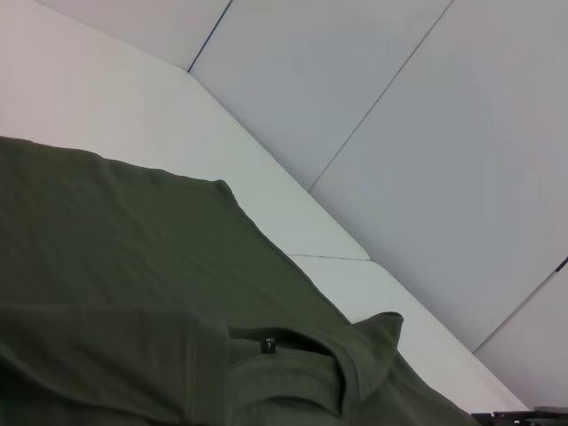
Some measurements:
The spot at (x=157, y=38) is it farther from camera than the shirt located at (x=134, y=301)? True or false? true
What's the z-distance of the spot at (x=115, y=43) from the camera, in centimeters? approximately 96.2 centimeters
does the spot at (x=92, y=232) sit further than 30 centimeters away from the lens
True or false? true
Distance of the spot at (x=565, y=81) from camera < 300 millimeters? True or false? false
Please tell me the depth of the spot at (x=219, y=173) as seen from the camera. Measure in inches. approximately 29.3 inches
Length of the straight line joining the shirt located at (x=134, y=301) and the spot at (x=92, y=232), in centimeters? approximately 7.5 centimeters
